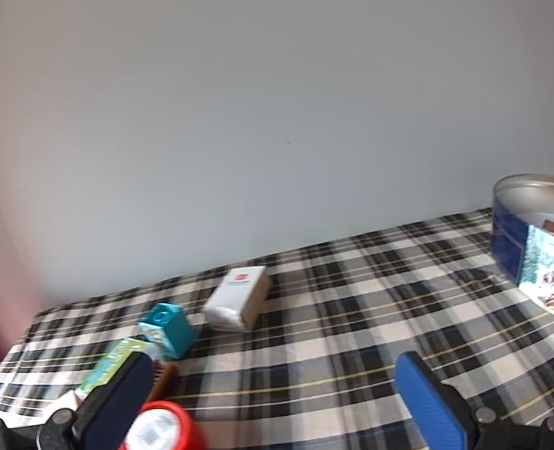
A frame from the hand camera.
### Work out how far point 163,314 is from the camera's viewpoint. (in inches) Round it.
approximately 9 in

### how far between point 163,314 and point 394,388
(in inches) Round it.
approximately 8 in

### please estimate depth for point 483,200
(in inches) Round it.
approximately 15 in

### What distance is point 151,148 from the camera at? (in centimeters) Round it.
approximately 35 cm

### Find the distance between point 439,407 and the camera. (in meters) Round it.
approximately 0.06 m

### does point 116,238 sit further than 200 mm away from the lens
yes

